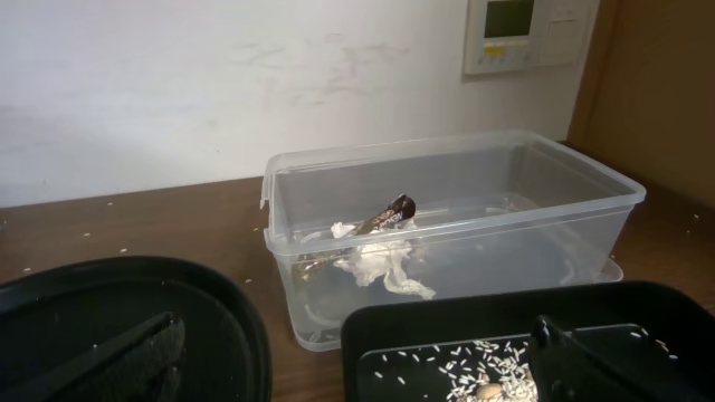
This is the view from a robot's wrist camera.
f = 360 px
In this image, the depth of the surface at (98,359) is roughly 6.7 cm.
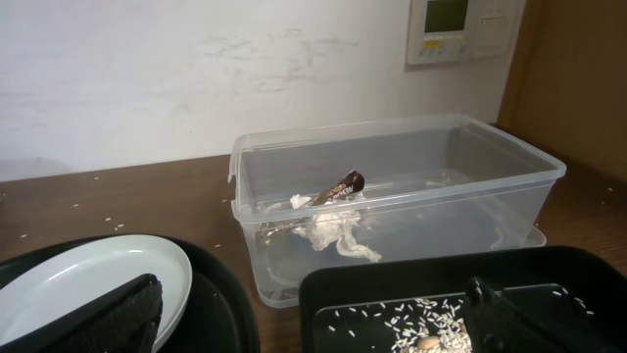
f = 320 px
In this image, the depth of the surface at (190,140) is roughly 59.4 cm.
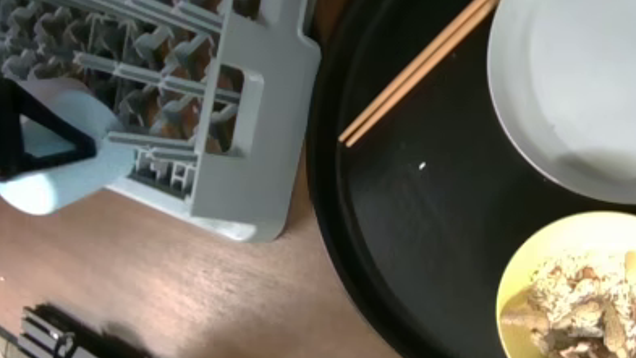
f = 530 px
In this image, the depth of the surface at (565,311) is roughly 30.5 cm.
